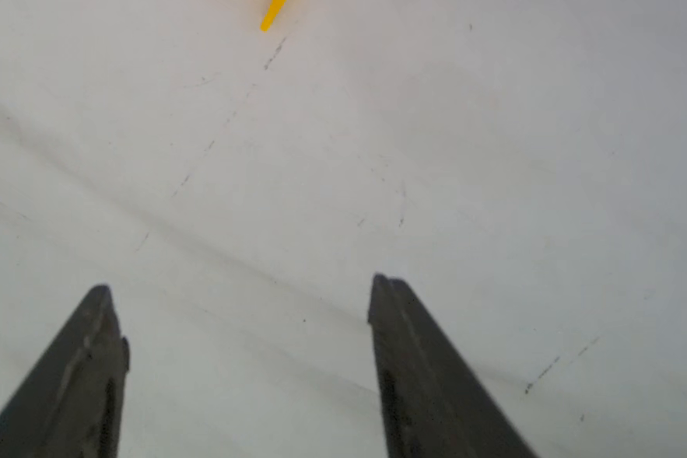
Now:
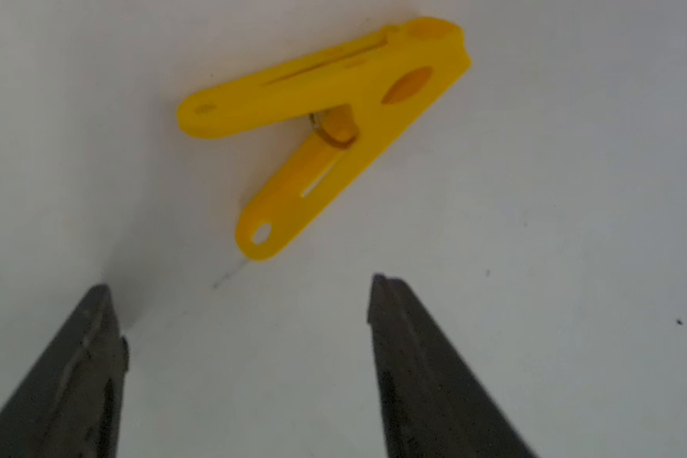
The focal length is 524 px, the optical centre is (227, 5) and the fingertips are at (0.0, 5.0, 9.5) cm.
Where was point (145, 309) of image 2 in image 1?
[223, 92]
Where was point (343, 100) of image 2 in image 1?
out of view
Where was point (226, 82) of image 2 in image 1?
out of view
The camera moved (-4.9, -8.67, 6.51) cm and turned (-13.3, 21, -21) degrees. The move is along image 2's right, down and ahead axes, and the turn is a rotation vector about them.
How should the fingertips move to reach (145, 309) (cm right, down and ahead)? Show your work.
In image 1: (223, 92)
Lens distortion: small
Corrected for the turn = (223, 92) rotated by (13.3, -21, 21) degrees = (15, -72)
Disparity in y = -72 − 309 = -381 px
Pixels from centre = -72 − 5 = -77 px
Depth = (focal length × move down − pixels from centre × move ahead) ÷ disparity = (524 × (-8.67) − (-77) × 6.51) ÷ (-381) = (-4543.08 − (-501.27)) ÷ (-381) = -4041.81 ÷ (-381) = 10.6 cm
Right of the camera ≈ -1.7 cm
Down from the camera ≈ 5.8 cm
From the fingertips = (right, down, depth) − fingertips = (-1.7, 5.8, 10.6) − (0.0, 5.0, 9.5) = (-1.7, 0.8, 1.1) cm
Would closing now pinch that exact spot? maybe
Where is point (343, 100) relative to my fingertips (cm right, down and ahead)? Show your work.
In image 1: out of view, so can't triangulate
Estimated depth ≈ 10.2 cm
Right of the camera ≈ 2.3 cm
Down from the camera ≈ 1.7 cm
From the fingertips = (right, down, depth) − fingertips = (2.3, 1.7, 10.2) − (0.0, 5.0, 9.5) = (2.3, -3.3, 0.7) cm
Would closing now pinch that exact spot? no
